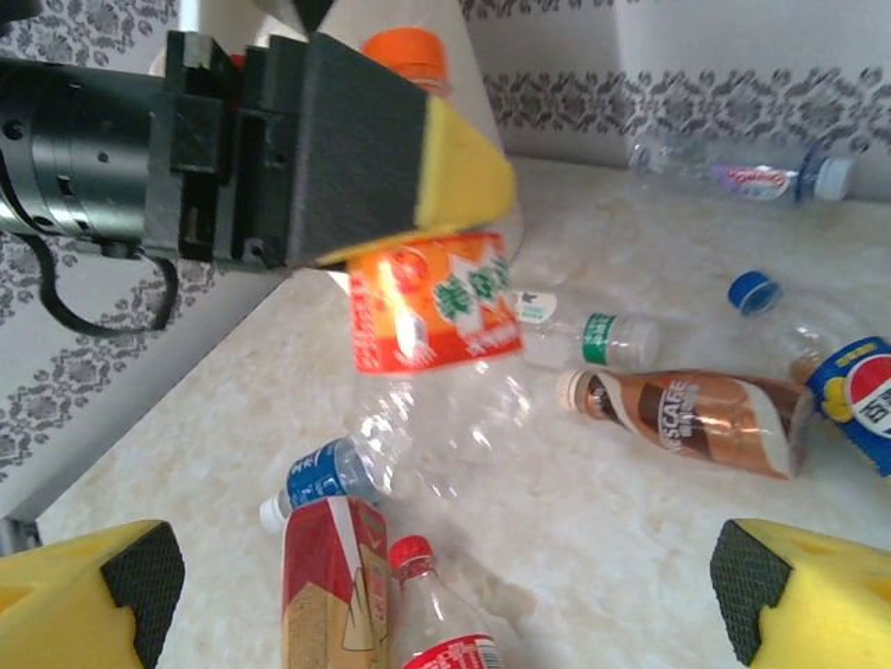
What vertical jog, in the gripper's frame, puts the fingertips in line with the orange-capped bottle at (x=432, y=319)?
Up 4 millimeters
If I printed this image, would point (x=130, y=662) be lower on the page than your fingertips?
Yes
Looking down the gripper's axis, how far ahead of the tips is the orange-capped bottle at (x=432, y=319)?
88 millimeters
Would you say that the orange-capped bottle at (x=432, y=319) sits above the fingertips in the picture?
Yes
